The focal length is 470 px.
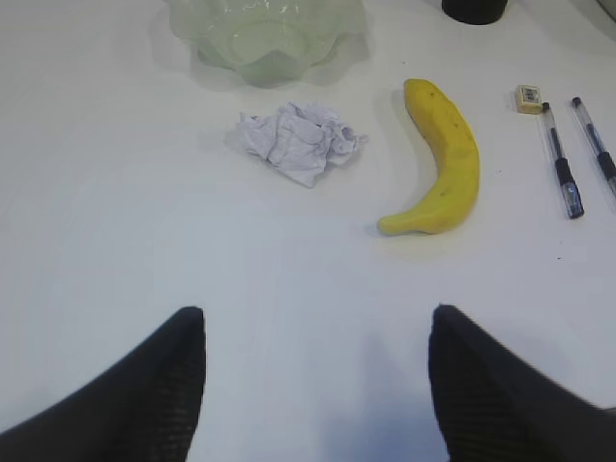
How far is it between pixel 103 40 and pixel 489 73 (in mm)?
446

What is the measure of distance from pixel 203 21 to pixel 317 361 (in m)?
0.41

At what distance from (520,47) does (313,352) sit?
450 millimetres

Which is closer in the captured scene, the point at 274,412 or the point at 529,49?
the point at 274,412

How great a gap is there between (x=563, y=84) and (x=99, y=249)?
50.7 cm

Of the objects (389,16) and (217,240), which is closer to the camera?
(217,240)

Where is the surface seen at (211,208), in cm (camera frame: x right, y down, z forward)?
(-8.5, -2.0, 41.9)

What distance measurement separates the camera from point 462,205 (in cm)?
38.9

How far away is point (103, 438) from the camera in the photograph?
68mm

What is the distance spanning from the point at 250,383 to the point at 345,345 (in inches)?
2.86

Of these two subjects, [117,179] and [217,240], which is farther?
[117,179]

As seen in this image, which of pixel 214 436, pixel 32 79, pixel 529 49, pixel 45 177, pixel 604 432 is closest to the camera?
pixel 604 432

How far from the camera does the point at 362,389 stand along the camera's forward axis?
33.5 centimetres

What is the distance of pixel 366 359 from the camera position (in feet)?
1.14

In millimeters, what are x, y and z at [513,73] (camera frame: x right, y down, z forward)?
(233, -178, 536)

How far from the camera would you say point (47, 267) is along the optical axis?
38.2cm

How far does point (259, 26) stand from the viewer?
57.3 centimetres

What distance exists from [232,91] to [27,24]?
0.28 metres

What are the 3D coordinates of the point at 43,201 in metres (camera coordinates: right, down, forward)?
(-0.231, -0.026, 0.418)

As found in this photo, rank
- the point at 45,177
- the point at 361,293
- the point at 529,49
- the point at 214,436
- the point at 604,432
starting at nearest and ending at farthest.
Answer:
1. the point at 604,432
2. the point at 214,436
3. the point at 361,293
4. the point at 45,177
5. the point at 529,49

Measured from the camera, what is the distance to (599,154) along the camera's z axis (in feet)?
1.52

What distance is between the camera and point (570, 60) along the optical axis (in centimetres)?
55.2

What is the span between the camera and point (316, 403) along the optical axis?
329 mm
